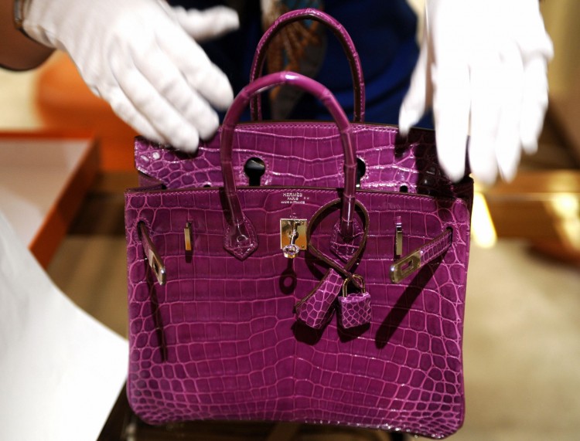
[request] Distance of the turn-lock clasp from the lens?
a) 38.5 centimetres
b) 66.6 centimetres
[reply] b)
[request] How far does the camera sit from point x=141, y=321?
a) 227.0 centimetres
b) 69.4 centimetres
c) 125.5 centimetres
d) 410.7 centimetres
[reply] b)
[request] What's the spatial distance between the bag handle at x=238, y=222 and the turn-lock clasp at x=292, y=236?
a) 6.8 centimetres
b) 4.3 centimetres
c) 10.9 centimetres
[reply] b)
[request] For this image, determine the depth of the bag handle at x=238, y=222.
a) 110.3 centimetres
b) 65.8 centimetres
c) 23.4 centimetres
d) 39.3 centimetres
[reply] b)
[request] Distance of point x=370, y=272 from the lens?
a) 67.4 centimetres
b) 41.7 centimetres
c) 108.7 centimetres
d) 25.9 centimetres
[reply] a)
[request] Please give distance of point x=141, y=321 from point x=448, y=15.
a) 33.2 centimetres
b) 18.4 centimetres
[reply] a)
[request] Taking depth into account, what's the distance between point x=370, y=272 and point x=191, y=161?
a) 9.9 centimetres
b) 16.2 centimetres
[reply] b)
